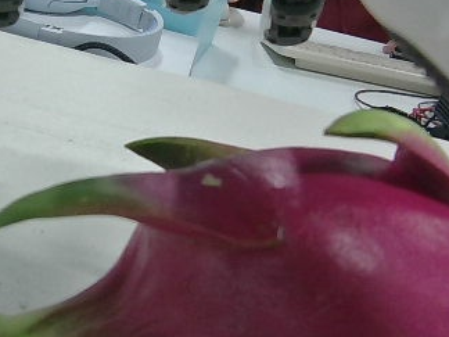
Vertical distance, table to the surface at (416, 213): 10 centimeters
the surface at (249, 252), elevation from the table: 9 centimeters
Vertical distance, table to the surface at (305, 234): 9 centimeters
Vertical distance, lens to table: 17 centimeters
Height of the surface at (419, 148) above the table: 11 centimeters
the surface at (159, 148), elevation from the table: 7 centimeters
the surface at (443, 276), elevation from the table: 9 centimeters
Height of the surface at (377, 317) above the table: 8 centimeters
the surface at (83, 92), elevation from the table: 0 centimeters
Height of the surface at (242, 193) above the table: 10 centimeters
